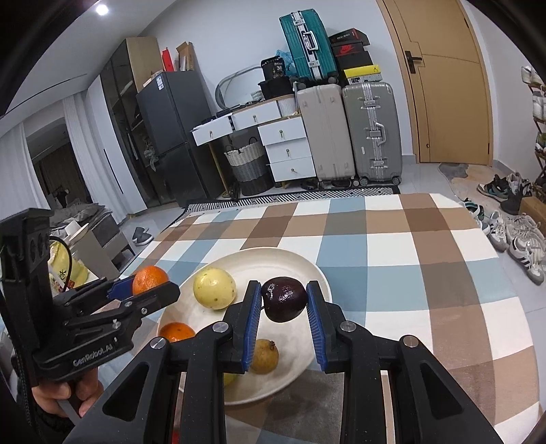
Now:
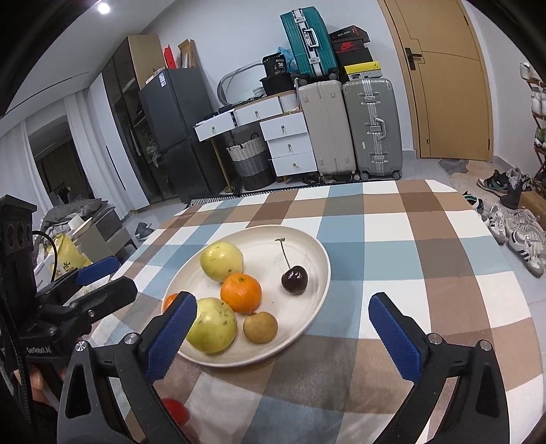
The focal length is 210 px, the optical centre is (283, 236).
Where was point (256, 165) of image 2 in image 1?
[254, 170]
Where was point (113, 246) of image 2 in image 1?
[110, 252]
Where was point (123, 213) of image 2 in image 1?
[121, 216]
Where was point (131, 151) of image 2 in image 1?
[129, 155]
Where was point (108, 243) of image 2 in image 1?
[105, 249]
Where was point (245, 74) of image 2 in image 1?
[244, 77]
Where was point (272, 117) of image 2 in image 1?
[270, 122]
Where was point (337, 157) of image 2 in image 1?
[336, 162]
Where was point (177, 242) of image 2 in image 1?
[173, 258]
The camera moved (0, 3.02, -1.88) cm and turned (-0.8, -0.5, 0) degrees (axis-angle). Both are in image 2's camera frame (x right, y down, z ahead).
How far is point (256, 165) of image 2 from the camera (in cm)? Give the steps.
Same point in image 1: (254, 170)
Lens distortion: small
Without the rotation = (254, 170) rotated by (0.8, 0.5, 0) degrees = (256, 167)
Shift in y = 167 - 165 = 2 px, too small to triangulate
Estimated depth: about 208.0 cm
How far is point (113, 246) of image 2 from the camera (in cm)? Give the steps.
Same point in image 1: (110, 252)
Lens distortion: too large to triangulate
Estimated depth: about 156.2 cm
